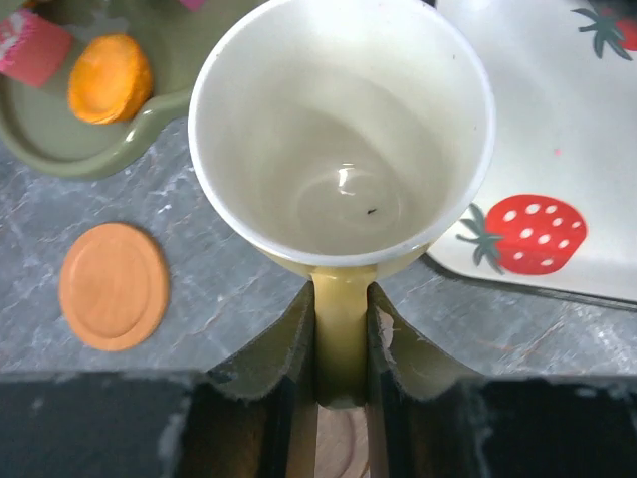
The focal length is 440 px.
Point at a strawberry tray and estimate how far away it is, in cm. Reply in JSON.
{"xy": [593, 222], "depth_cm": 22.6}
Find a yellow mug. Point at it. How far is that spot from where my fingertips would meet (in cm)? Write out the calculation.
Where the fingertips would meet: pixel (341, 293), depth ≈ 14.9 cm
Yellow mug: pixel (342, 122), depth ≈ 15.7 cm
Forward = object depth − fingertip depth = 15.7 − 14.9 = 0.8 cm
Right of the fingertips ≈ 0.0 cm
Down from the fingertips ≈ -6.1 cm
Total distance = √(forward² + right² + down²) = √(0.8² + 0.0² + (-6.1)²) = 6.2 cm
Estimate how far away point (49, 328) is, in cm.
32.1
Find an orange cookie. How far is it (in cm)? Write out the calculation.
Location: (114, 276)
Opposite edges: (114, 223), (114, 350)
Size in pixels = 350 − 223 = 127 px
True size ≈ 8.8 cm
Distance = focal length × true size / size in pixels = 440 × 8.8 / 127 = 30.5 cm
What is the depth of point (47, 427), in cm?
3.2
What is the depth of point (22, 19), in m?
0.29
